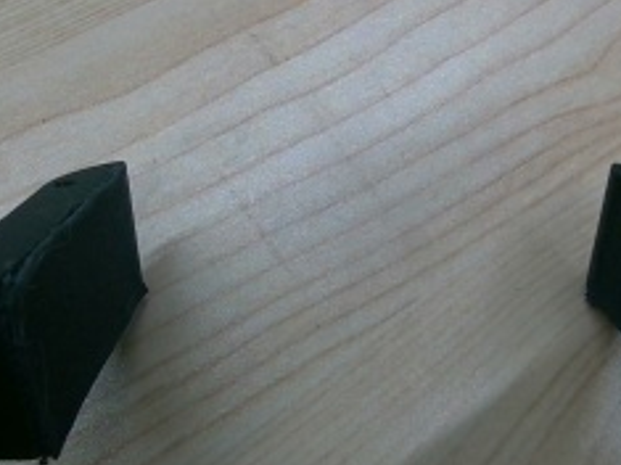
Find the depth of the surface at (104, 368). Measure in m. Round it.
approx. 0.10 meters
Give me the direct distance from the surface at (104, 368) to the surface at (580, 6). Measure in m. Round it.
approx. 0.13 meters
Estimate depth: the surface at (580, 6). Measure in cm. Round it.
approx. 13 centimeters
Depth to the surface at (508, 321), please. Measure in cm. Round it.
approx. 10 centimeters
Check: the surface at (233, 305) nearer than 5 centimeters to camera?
no
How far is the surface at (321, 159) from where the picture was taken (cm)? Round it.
approx. 12 centimeters
